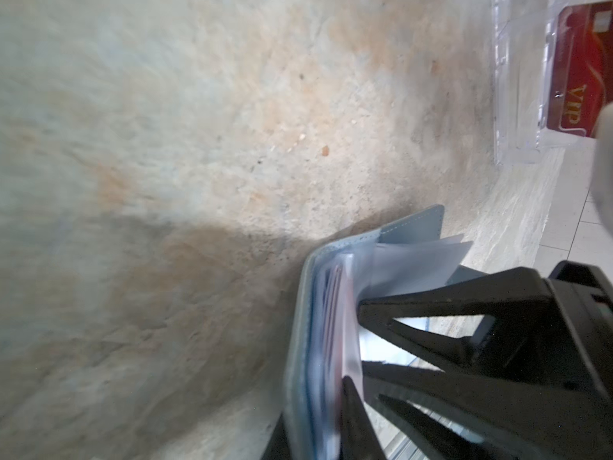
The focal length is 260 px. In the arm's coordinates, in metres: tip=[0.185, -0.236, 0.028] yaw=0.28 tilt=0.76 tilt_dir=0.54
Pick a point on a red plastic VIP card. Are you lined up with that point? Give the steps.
Red plastic VIP card: pixel (604, 32)
Spot straight below the gripper: (318, 392)
Gap right in the image ≈ 0.217 m
Gap up in the image ≈ 0.148 m
Image right, in the arm's axes = (cos(yaw), sin(yaw)) = (cos(0.28), sin(0.28)) = (0.961, 0.276)
Image up, in the arm's axes = (-sin(yaw), cos(yaw)) = (-0.276, 0.961)
Move = gap right × image right + gap up × image up = 0.217 × (0.961, 0.276) + 0.148 × (-0.276, 0.961) = (0.168, 0.202) m
Goal = tip + move = (0.185, -0.236) + (0.168, 0.202) = (0.353, -0.034) m
Length of the move = √(0.168² + 0.202²) = 0.263 m
Lined up (within 0.02 m)? 0.263 ≥ 0.02, so no
